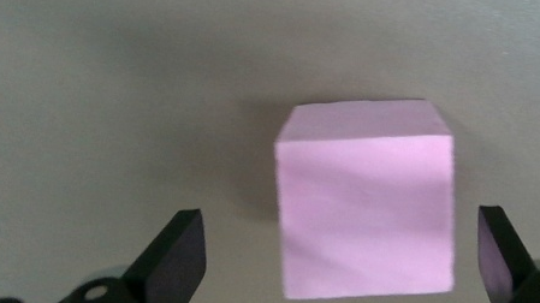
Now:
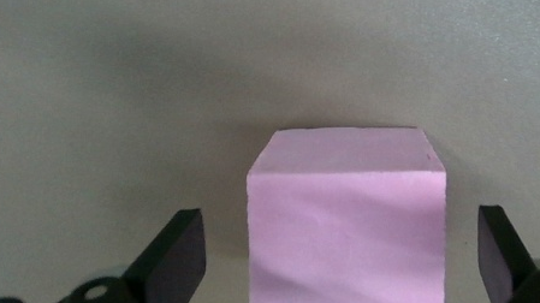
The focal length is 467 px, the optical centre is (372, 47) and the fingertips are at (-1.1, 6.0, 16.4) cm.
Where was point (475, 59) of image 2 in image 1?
[477, 35]
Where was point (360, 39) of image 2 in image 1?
[370, 19]
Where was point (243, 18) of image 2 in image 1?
[261, 3]
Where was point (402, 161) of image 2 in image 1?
[412, 129]
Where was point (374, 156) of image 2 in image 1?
[387, 125]
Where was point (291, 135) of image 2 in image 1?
[311, 108]
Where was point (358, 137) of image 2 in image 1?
[372, 109]
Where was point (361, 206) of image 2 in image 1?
[377, 167]
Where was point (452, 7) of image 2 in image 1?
out of view
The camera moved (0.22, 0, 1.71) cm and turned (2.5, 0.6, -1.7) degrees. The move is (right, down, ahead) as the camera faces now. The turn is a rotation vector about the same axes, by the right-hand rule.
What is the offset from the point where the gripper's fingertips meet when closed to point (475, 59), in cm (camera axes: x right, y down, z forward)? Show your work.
Same point in image 1: (477, 35)
Lens distortion: small
Corrected for the turn = (477, 35) rotated by (-2.5, -0.6, 1.7) degrees = (472, 58)
Disparity in x = 472 − 475 = -3 px, too small to triangulate
Depth by eye ≈ 19.8 cm
Right of the camera = (x − centre x) × depth / focal length = (475 − 372) × 19.8 / 467 = 4.4 cm
Down from the camera = (y − centre y) × depth / focal length = (59 − 47) × 19.8 / 467 = 0.5 cm
Offset = (right, down, depth) − fingertips = (4.4, 0.5, 19.8) − (-1.1, 6.0, 16.4) = (5.5, -5.5, 3.4) cm
Would closing now pinch that exact spot? no
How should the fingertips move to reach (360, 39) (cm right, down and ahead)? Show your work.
Same point in image 1: (370, 19)
Lens distortion: small
Corrected for the turn = (370, 19) rotated by (-2.5, -0.6, 1.7) degrees = (366, 39)
Disparity in x = 366 − 360 = 6 px, too small to triangulate
Depth by eye ≈ 19.6 cm
Right of the camera = (x − centre x) × depth / focal length = (360 − 372) × 19.6 / 467 = -0.5 cm
Down from the camera = (y − centre y) × depth / focal length = (39 − 47) × 19.6 / 467 = -0.3 cm
Offset = (right, down, depth) − fingertips = (-0.5, -0.3, 19.6) − (-1.1, 6.0, 16.4) = (0.6, -6.3, 3.2) cm
Would closing now pinch that exact spot? no
